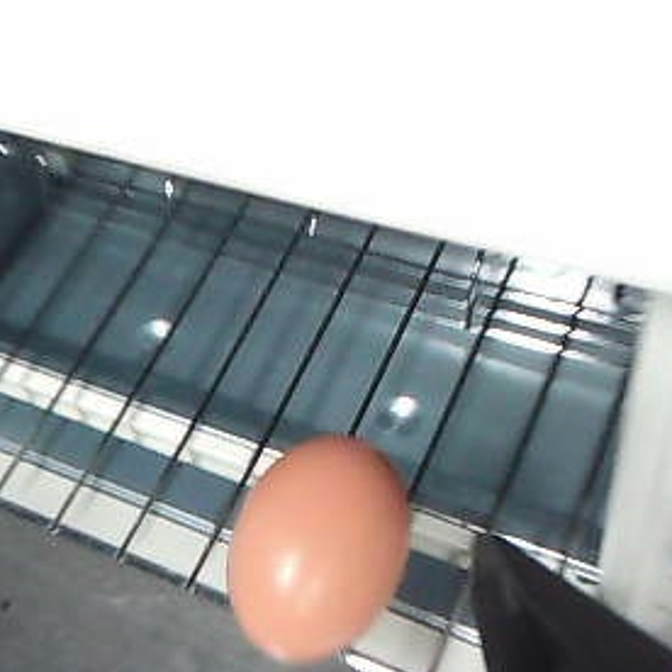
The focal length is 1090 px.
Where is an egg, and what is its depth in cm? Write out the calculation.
Position in the image: (317, 546)
Edge pixels: (281, 661), (355, 439)
Size in the image = √((355 − 281)² + (661 − 439)²) = 234 px
True size ≈ 5.8 cm
Distance = focal length × true size ÷ size in the image = 1090 × 5.8 ÷ 234 = 27.0 cm
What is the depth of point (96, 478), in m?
0.384
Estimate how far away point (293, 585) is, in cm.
25.3
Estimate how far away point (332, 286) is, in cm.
43.6
